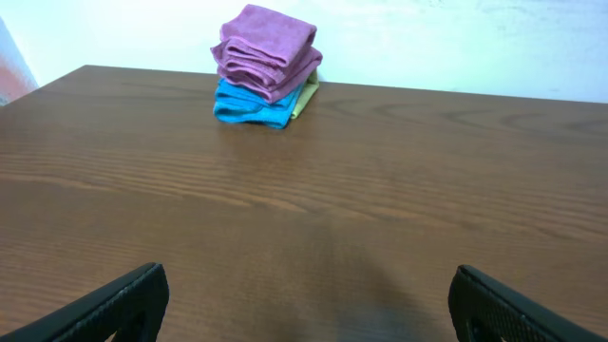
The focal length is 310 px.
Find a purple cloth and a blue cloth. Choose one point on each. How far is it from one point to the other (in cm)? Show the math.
Purple cloth: at (267, 57), depth ~ 40.4 cm
Blue cloth: at (241, 107), depth ~ 45.2 cm
Difference in the image plane ~ 7.1 cm
Depth difference = 45.2 - 40.4 = 4.8 cm
Distance = sqrt(difference in the image plane**2 + depth difference**2) = sqrt(7.1**2 + 4.8**2) = 8.6 cm
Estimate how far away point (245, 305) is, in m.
0.248
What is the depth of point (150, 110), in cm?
49.6
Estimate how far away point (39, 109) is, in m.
0.491
